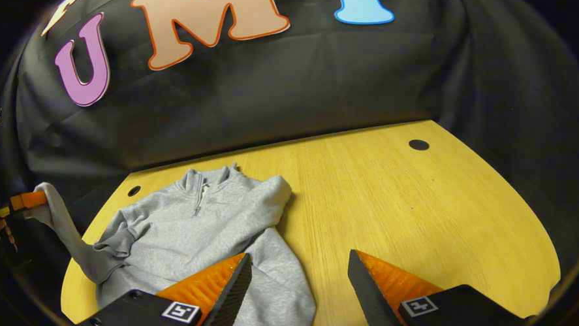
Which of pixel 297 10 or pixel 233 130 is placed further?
pixel 233 130

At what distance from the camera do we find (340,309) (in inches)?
7.58

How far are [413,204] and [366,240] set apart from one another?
0.118 metres

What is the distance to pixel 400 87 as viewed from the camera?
499 millimetres

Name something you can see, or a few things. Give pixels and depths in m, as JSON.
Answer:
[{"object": "yellow wooden table", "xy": [412, 209], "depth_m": 0.306}, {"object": "light grey zip-neck sweatshirt", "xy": [203, 223], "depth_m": 0.371}]

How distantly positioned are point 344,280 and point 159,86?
63.7 centimetres

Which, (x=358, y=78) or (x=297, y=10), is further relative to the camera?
(x=358, y=78)

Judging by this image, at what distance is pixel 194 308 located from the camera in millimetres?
63

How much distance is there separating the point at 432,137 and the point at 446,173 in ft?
0.578

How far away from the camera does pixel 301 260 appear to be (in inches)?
10.76

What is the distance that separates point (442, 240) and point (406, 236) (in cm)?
6.3

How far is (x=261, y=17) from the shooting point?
1.229ft

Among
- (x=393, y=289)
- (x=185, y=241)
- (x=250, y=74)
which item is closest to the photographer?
(x=393, y=289)

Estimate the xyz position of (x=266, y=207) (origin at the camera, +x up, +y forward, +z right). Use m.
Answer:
(-0.075, 0.305, -0.034)

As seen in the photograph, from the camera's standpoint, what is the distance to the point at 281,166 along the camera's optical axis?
1.637ft

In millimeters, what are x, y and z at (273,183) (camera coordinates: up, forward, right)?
(-39, 341, -27)

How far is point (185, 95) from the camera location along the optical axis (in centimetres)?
48.9

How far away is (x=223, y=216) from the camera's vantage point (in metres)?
0.358
